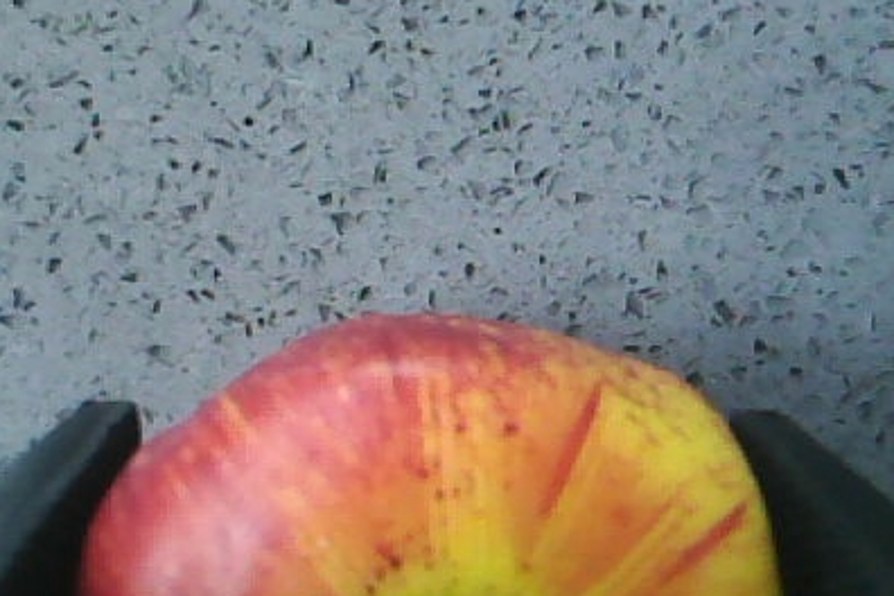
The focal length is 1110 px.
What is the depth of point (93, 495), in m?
0.098
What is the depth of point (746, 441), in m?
0.102
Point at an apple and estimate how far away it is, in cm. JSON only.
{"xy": [445, 551], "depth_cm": 8.4}
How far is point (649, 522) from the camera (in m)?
0.088
